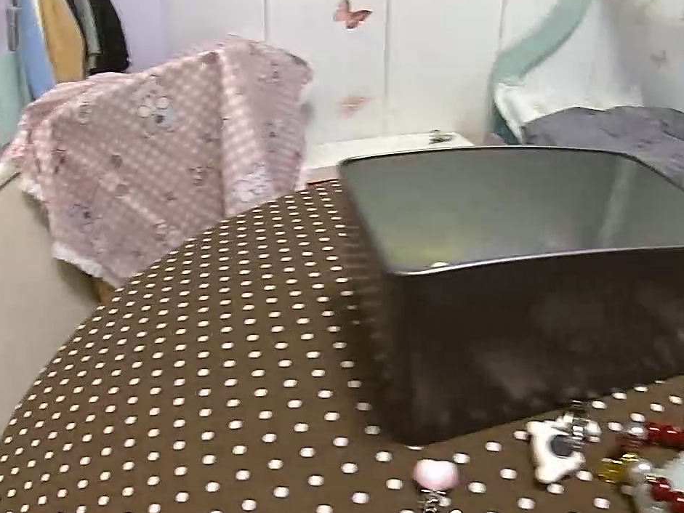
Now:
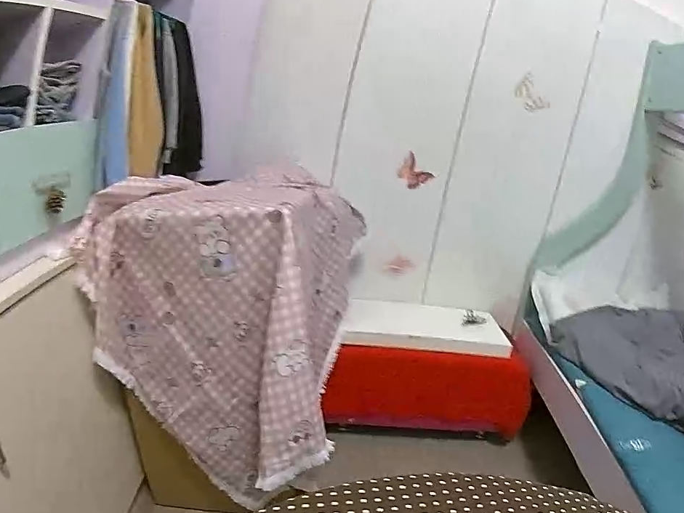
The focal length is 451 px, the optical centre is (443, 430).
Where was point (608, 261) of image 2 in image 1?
[572, 68]
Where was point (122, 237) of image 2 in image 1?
[60, 132]
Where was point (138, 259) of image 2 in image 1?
[80, 146]
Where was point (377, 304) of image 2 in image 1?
[338, 145]
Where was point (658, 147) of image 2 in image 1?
out of view
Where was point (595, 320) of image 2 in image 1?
[567, 119]
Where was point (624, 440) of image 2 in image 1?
hidden
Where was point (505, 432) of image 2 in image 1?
hidden
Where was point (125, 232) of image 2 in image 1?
[62, 127]
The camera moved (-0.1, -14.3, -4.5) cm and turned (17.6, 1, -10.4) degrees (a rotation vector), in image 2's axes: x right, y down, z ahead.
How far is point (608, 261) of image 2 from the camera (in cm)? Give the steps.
Match in image 1: (572, 68)
Lens distortion: too large to triangulate
Depth by eye ~ 158.7 cm
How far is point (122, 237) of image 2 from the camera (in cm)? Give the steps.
Match in image 1: (60, 132)
Lens distortion: too large to triangulate
Depth by eye ~ 67.3 cm
